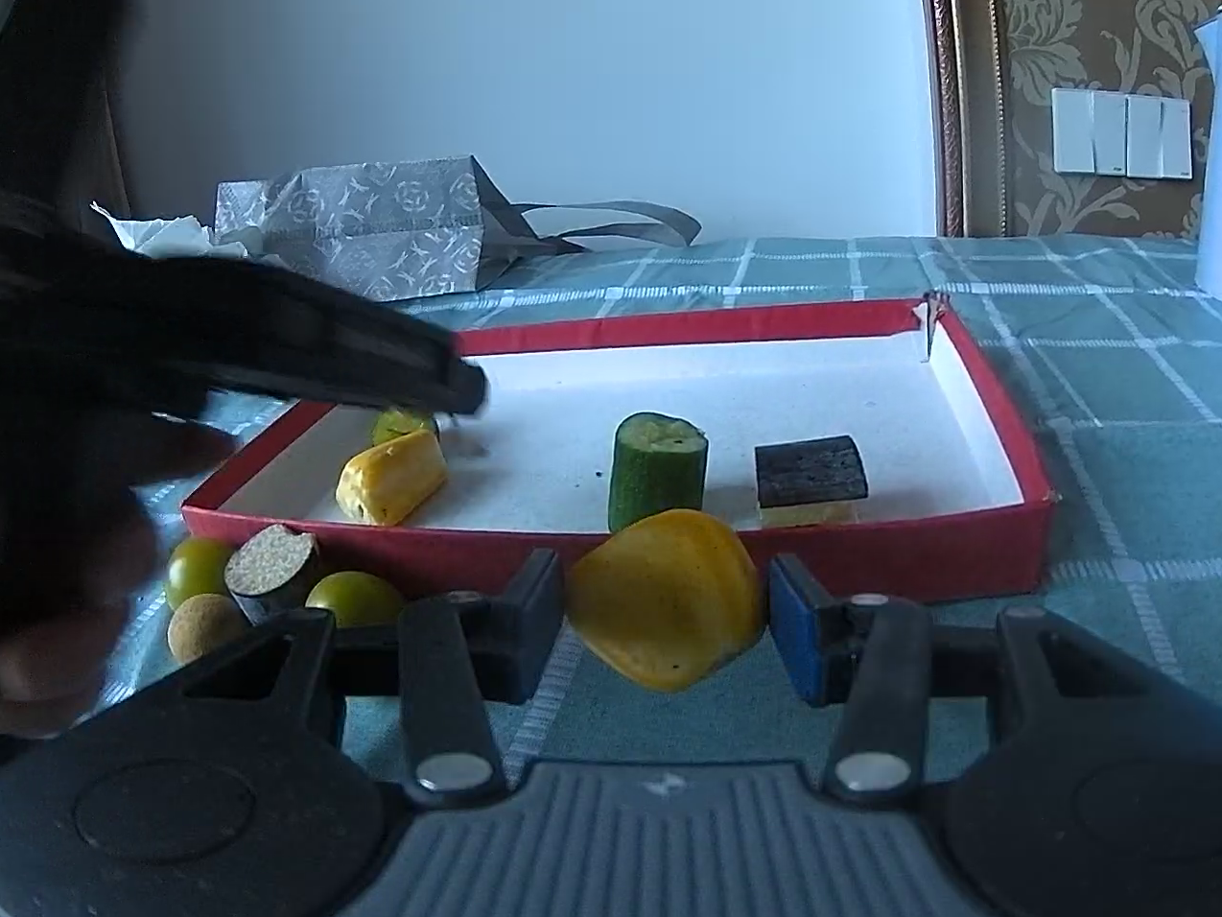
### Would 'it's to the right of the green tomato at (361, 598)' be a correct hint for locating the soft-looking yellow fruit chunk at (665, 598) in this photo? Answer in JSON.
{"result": "yes"}

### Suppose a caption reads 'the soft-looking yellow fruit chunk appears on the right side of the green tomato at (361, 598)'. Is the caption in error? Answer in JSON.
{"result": "no"}

